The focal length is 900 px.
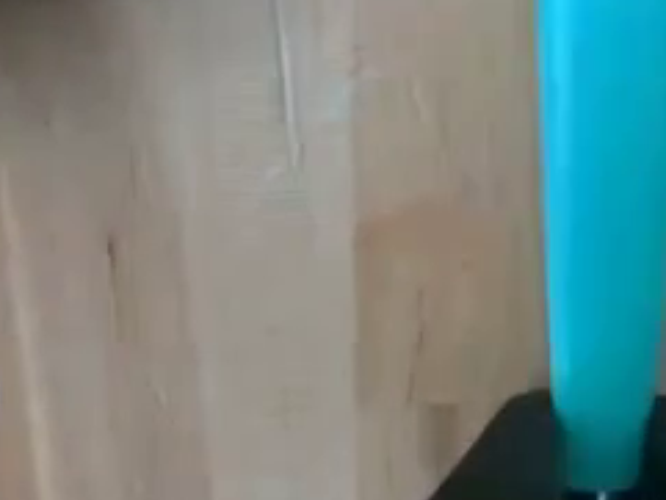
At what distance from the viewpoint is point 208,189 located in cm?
7.5

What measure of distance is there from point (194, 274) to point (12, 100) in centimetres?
1.9

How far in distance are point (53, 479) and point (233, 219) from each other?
1.13 inches

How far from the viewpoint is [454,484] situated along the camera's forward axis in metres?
0.075

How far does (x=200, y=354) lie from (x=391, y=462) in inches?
0.73

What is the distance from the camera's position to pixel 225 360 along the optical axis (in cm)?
7.8

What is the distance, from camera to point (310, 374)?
77 mm

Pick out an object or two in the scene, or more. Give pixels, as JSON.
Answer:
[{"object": "teal-handled utensil", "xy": [623, 98]}]

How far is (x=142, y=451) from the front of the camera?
0.266ft

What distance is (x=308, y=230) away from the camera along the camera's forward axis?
7.4 cm

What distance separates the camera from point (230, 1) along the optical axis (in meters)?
0.071

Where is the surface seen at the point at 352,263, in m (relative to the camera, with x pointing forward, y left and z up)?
(0.074, -0.002, -0.001)

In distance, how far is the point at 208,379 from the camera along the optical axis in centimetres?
7.9

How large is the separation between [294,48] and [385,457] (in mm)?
35

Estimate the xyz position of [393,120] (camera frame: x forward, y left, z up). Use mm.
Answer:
(71, -5, 10)
